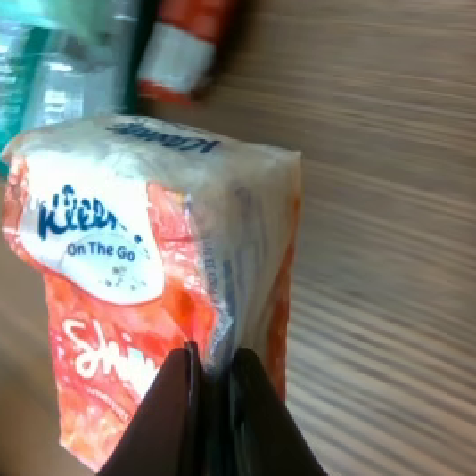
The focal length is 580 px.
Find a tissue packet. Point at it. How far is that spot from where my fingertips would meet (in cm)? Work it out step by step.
Where the fingertips would meet: pixel (212, 376), depth: about 9.5 cm
Tissue packet: pixel (150, 220), depth: about 9.4 cm
Ahead = object depth - fingertip depth = 9.4 - 9.5 = -0.1 cm
Right of the fingertips: about -1.0 cm
Down from the fingertips: about -2.6 cm
Total distance = sqrt(ahead^2 + right^2 + down^2) = sqrt((-0.1)^2 + (-1.0)^2 + (-2.6)^2) = 2.8 cm
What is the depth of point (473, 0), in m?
0.162
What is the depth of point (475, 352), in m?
0.173
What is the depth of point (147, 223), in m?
0.095
